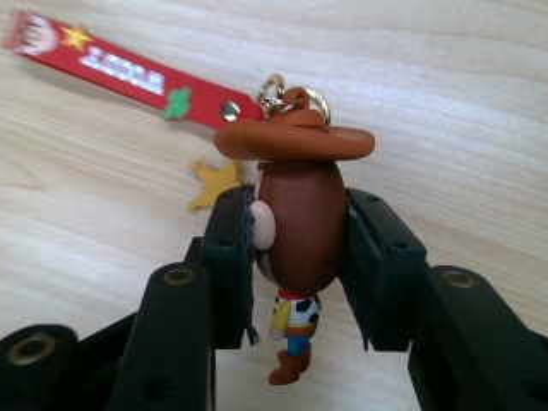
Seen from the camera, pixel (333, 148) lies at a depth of three inches.
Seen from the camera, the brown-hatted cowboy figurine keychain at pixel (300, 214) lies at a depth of four inches.
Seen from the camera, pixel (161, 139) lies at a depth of six inches.
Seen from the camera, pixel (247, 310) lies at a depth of three inches.
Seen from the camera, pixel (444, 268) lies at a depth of three inches.
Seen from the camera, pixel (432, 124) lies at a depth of six inches.
